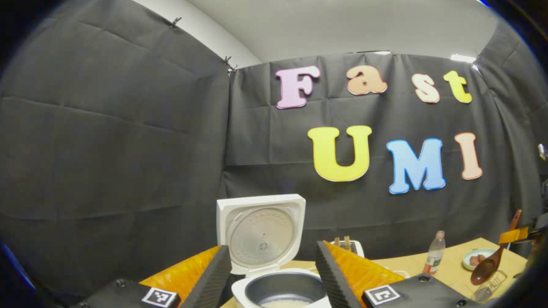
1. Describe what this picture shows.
A gripper with orange fingers reaches toward an open white appliance on a table, in front of a dark cloth backdrop with colourful letters on it.
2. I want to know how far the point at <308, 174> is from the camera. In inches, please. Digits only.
40.1
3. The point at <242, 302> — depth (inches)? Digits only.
13.1
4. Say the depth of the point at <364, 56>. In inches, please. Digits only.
41.4
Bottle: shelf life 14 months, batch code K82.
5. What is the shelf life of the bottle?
14 months
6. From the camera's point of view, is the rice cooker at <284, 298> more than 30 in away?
no
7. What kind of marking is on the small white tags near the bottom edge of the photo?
black-and-white square pattern
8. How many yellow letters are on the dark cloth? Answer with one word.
Two
